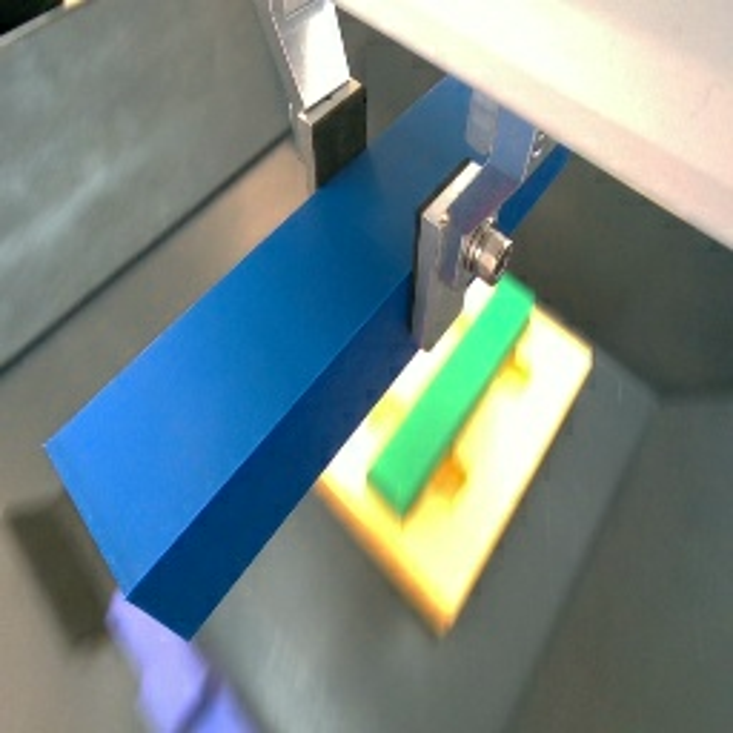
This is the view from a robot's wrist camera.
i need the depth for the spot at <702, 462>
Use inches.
15.1 in

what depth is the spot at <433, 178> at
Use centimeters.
13.3 cm

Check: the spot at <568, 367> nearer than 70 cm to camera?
yes

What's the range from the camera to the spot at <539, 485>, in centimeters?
42.5 cm

